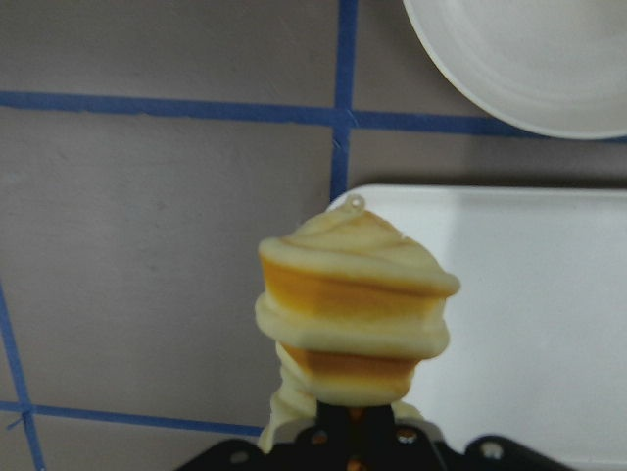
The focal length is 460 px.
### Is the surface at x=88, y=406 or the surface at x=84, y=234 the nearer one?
surface at x=84, y=234

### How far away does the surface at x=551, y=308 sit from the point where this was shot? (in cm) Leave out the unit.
29

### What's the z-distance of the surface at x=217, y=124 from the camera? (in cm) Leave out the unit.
26

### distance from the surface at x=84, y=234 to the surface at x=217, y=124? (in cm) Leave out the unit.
12

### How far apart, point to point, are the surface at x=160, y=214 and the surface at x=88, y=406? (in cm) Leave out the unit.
18

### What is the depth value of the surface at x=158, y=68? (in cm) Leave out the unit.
25

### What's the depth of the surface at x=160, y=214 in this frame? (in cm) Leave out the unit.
29

